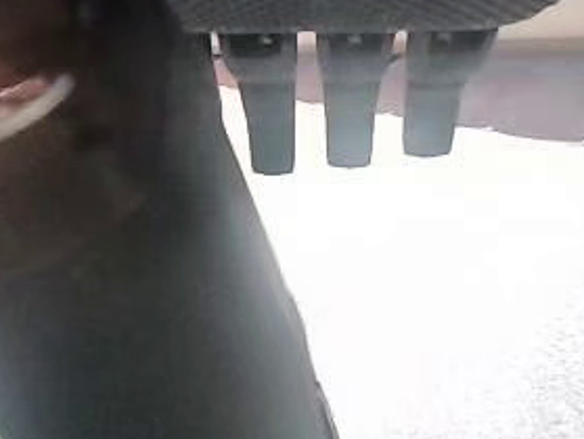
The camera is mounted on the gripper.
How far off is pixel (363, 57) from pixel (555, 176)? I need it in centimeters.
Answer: Around 76.9 cm.
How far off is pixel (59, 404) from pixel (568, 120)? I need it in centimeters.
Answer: Around 94.3 cm.
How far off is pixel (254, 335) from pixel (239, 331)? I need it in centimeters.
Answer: Around 0.2 cm.
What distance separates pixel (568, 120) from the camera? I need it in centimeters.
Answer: 89.4 cm from the camera.
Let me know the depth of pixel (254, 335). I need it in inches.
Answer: About 2.7 in.
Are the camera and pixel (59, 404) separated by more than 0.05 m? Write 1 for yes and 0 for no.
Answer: 1
